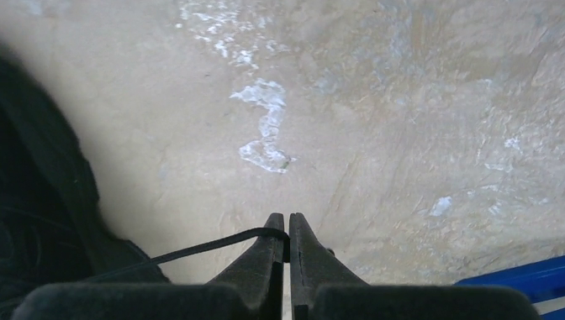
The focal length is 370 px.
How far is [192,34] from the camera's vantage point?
214mm

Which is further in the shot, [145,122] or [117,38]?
[145,122]

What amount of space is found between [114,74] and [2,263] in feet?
0.439

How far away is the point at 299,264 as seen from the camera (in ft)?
0.293

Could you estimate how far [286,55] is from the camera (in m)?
0.204

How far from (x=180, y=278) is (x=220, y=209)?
88 millimetres

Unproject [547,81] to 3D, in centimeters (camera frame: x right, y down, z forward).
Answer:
(12.9, -3.8, 17.5)

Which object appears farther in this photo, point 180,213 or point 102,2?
point 180,213

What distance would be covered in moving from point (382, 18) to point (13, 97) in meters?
0.232

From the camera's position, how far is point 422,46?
0.603ft

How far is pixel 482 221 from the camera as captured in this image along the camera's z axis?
0.212 metres

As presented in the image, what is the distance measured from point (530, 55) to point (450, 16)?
4.3 centimetres

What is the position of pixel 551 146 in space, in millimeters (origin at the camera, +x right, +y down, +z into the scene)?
(140, -7, 186)

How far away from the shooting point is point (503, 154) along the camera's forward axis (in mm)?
194

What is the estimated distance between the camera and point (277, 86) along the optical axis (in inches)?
8.37

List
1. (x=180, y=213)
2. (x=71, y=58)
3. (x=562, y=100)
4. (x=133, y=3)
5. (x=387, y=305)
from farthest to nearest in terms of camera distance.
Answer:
(x=180, y=213), (x=71, y=58), (x=133, y=3), (x=562, y=100), (x=387, y=305)

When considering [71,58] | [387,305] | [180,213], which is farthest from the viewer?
[180,213]

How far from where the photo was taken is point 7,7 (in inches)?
9.41

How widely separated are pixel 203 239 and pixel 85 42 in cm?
15.5

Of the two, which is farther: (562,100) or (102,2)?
(102,2)

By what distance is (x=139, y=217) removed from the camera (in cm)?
28.7

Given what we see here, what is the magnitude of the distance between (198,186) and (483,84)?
18.5 cm

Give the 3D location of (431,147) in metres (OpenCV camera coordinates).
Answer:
(0.084, -0.007, 0.203)
